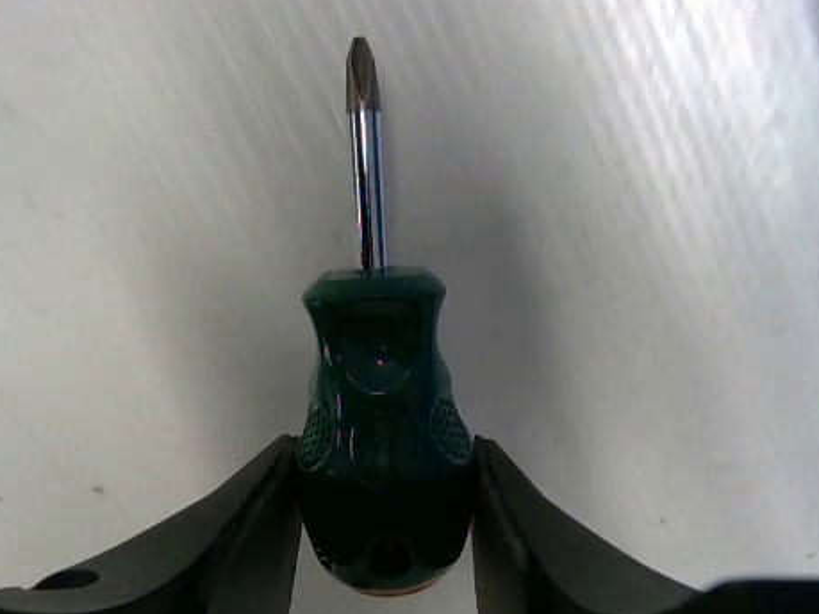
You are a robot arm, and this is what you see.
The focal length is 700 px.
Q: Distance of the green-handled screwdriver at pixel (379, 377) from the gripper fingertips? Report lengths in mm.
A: Around 37 millimetres.
